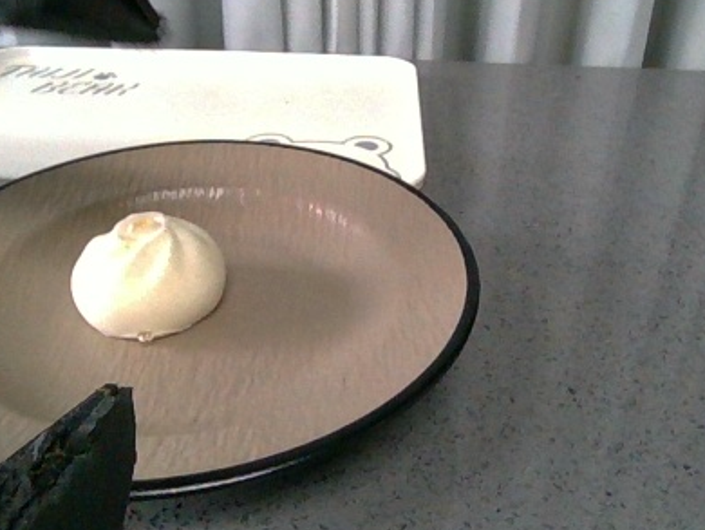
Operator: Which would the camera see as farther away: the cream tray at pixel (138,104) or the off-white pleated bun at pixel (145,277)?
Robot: The cream tray lies farther out.
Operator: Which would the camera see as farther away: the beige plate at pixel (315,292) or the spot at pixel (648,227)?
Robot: The spot at pixel (648,227) lies farther out.
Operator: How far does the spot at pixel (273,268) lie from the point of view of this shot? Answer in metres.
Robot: 0.323 m from the camera.
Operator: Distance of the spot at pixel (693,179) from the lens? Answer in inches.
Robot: Roughly 18.5 in.
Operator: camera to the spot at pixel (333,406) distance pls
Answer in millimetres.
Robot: 221 mm from the camera.
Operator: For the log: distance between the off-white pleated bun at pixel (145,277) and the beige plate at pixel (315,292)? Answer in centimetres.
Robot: Somewhere around 7.4 cm.
